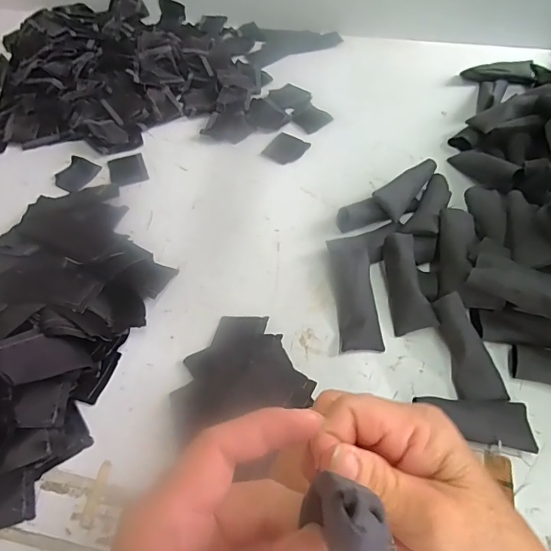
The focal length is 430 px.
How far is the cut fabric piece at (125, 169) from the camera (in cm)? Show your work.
Edges: (109, 175), (145, 166)
True size ~ 5.1 cm
Apparent size = sqrt((145 - 109)**2 + (175 - 166)**2) = 37 px
Distance = focal length * true size / apparent size = 430 * 5.1 / 37 = 59.3 cm
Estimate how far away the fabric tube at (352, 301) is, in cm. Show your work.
Edges: (348, 237), (362, 351)
True size ~ 11.7 cm
Apparent size = sqrt((362 - 348)**2 + (351 - 237)**2) = 115 px
Distance = focal length * true size / apparent size = 430 * 11.7 / 115 = 43.7 cm
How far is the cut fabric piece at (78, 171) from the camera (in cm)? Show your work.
Edges: (89, 160), (62, 189)
True size ~ 5.2 cm
Apparent size = sqrt((89 - 62)**2 + (189 - 160)**2) = 40 px
Distance = focal length * true size / apparent size = 430 * 5.2 / 40 = 55.9 cm
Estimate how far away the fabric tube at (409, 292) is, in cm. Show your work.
Edges: (389, 234), (417, 330)
True size ~ 10.2 cm
Apparent size = sqrt((417 - 389)**2 + (330 - 234)**2) = 100 px
Distance = focal length * true size / apparent size = 430 * 10.2 / 100 = 43.9 cm
